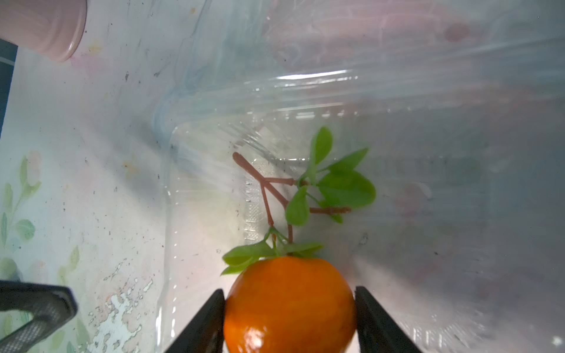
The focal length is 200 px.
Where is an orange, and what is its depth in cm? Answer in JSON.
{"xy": [289, 303], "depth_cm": 7.4}
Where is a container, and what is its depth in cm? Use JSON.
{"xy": [454, 246], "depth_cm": 10.5}
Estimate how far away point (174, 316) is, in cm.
17.3
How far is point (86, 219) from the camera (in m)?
0.219
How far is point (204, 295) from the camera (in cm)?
16.2
